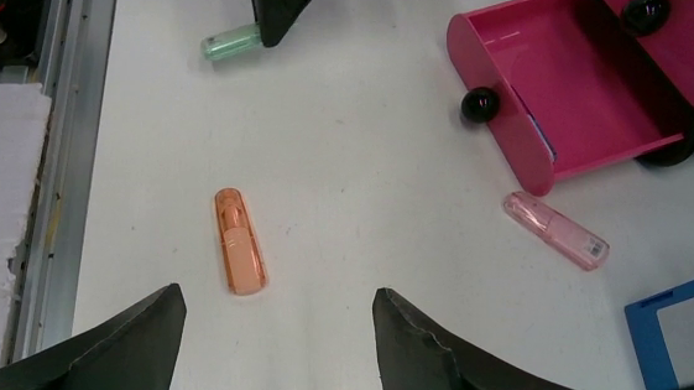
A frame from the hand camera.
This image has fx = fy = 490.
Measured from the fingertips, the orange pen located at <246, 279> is 0.198 m away.
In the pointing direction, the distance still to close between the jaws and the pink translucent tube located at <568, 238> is 0.160 m.
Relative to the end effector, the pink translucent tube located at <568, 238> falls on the right.
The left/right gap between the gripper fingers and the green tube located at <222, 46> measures 0.063 m to the left.
